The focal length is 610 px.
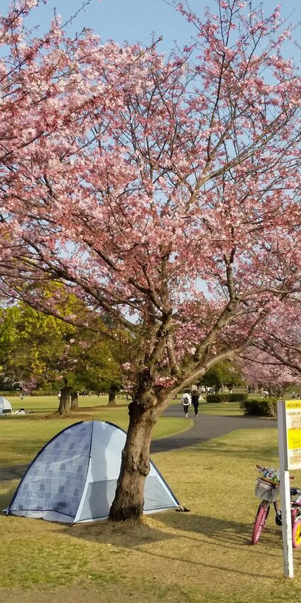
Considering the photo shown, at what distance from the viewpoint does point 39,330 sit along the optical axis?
37859 millimetres

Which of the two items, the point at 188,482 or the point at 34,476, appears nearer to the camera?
the point at 34,476

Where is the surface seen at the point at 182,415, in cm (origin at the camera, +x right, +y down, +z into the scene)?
(245, 881, 4762)

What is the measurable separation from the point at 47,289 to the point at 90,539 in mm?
5011

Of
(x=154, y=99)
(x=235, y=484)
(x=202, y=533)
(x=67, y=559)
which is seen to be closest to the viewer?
(x=67, y=559)

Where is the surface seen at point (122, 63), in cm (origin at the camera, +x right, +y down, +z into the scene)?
(-47, -402, 1037)

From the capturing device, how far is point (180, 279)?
42.3 feet

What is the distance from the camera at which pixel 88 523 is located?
10.4m

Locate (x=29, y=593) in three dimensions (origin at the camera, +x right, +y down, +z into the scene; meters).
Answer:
(-1.36, 3.26, 6.86)

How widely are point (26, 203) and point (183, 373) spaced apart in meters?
3.95

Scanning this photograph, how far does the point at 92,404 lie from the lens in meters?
70.2

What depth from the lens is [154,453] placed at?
70.3 feet

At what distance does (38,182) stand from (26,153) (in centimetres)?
109

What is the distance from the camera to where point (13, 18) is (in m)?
6.80

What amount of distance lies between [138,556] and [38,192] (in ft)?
17.5

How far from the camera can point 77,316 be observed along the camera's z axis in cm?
1383

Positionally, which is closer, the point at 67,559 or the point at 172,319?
the point at 67,559

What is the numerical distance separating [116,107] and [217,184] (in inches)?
91.8

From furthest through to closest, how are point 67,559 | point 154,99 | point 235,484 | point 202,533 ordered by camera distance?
point 235,484, point 154,99, point 202,533, point 67,559

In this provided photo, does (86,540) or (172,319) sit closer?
(86,540)

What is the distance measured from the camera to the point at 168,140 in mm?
11566

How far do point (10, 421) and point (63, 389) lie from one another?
17.0 feet

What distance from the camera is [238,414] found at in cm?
5032
